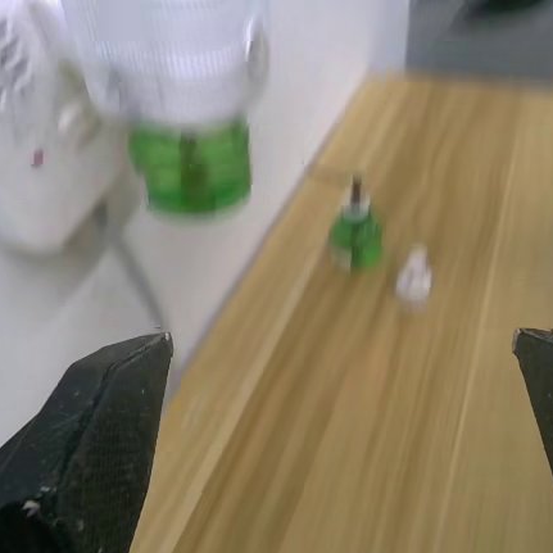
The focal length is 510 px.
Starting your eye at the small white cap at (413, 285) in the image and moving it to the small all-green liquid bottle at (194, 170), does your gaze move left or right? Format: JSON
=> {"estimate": "left"}
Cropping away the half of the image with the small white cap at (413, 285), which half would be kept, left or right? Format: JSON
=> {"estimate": "left"}
